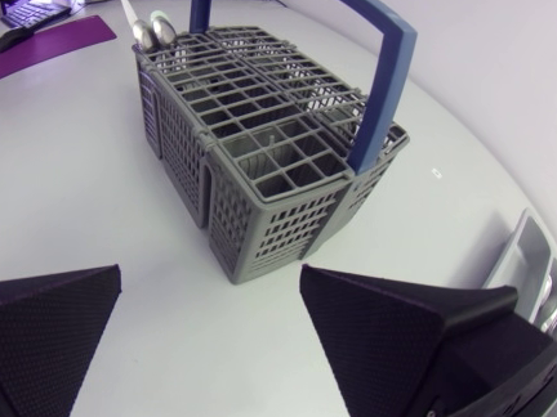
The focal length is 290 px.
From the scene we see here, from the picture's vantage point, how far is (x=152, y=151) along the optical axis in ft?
0.978

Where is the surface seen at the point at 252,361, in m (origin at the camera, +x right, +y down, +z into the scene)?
(-0.015, 0.117, 0.204)

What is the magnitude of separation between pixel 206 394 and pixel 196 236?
0.138m

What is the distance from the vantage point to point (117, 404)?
0.509ft

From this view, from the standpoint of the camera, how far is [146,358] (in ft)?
0.601

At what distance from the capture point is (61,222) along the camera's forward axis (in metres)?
0.225

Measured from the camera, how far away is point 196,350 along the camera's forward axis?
198 millimetres

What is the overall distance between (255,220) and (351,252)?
0.524 ft

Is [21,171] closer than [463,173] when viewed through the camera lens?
Yes

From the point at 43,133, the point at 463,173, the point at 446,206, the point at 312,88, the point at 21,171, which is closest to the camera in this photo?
the point at 312,88

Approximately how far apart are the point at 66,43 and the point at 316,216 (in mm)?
648

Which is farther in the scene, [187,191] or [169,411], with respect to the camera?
[187,191]

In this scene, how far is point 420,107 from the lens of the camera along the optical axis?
0.532 m

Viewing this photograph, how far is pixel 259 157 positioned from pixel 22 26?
0.882 metres

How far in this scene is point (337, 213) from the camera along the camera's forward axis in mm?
209

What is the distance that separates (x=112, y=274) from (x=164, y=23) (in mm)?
231

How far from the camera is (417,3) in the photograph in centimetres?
49.7

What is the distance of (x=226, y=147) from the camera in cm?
16.4

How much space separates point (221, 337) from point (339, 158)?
15.6 cm

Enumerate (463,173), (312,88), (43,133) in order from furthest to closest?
(463,173) > (43,133) > (312,88)

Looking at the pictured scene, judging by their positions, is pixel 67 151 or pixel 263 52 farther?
pixel 67 151

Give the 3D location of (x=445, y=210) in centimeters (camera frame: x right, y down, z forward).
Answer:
(23.4, 0.5, 36.0)

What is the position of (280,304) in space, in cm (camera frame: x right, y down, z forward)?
(0.4, 8.0, 23.7)
